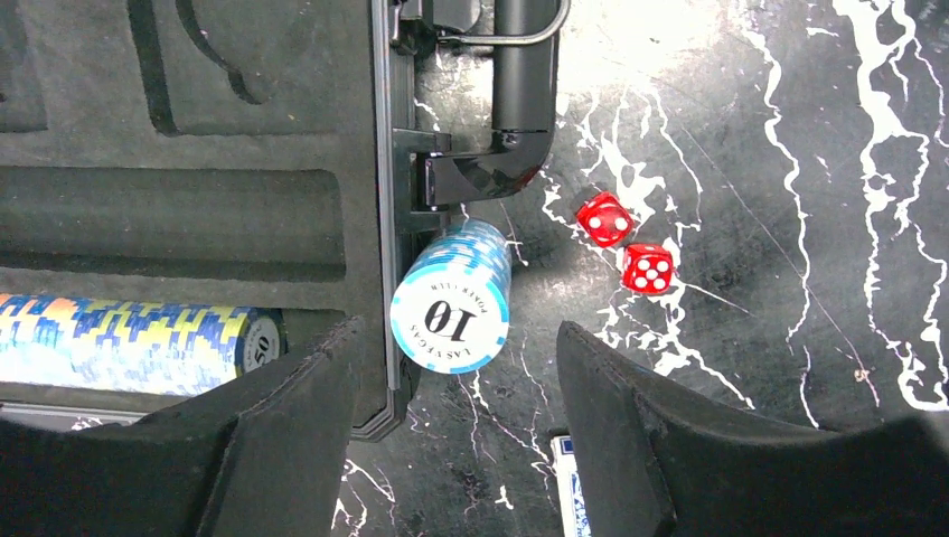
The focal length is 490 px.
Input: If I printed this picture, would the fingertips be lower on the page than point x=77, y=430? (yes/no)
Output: No
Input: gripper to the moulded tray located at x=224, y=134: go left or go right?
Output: Left
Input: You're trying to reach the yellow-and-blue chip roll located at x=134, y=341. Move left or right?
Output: Left
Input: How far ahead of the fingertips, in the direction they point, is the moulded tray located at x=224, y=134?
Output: 2.4in
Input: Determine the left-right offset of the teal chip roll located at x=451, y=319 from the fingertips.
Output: 0.1in to the left
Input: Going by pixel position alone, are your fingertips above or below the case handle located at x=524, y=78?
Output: Below
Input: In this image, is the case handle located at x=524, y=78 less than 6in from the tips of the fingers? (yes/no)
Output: Yes
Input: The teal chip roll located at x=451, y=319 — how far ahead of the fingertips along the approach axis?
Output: 0.4in
